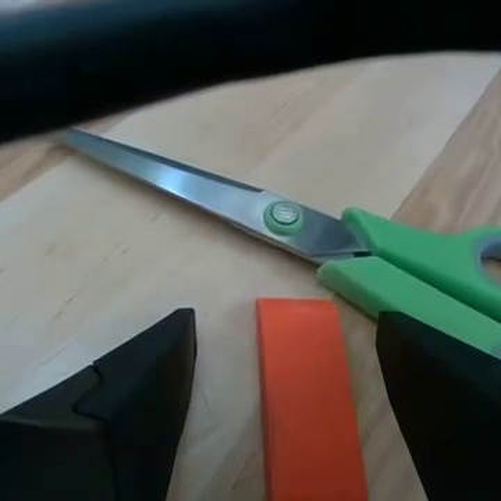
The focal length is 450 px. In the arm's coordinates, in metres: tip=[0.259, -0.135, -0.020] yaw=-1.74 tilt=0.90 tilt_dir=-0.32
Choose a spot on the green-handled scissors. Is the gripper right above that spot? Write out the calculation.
Green-handled scissors: at (454, 280)
Where the gripper would land: (289, 333)
Gap right in the image: about 0.041 m
Gap up in the image: about 0.012 m
Image right, in the arm's axes = (cos(yaw), sin(yaw)) = (cos(-1.74), sin(-1.74)) = (-0.168, -0.986)
Image up, in the arm's axes = (-sin(yaw), cos(yaw)) = (0.986, -0.168)
Move = gap right * image right + gap up * image up = 0.041 * (-0.168, -0.986) + 0.012 * (0.986, -0.168) = (0.005, -0.042) m
New position = tip + move = (0.259, -0.135) + (0.005, -0.042) = (0.264, -0.177) m
Length of the move = sqrt(0.005^2 + (-0.042)^2) = 0.042 m
Lined up (within 0.02 m)? 0.042 >= 0.02, so no
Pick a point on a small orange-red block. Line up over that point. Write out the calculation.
Small orange-red block: at (308, 397)
Where the gripper would land: (289, 333)
Gap right in the image: about 0.001 m
Gap up in the image: about -0.017 m
Image right, in the arm's axes = (cos(yaw), sin(yaw)) = (cos(-1.74), sin(-1.74)) = (-0.168, -0.986)
Image up, in the arm's axes = (-sin(yaw), cos(yaw)) = (0.986, -0.168)
Move = gap right * image right + gap up * image up = 0.001 * (-0.168, -0.986) + (-0.017) * (0.986, -0.168) = (-0.017, 0.002) m
New position = tip + move = (0.259, -0.135) + (-0.017, 0.002) = (0.242, -0.133) m
Length of the move = sqrt((-0.017)^2 + 0.002^2) = 0.017 m
Lined up before the move (within 0.02 m)? 0.017 < 0.02, so yes
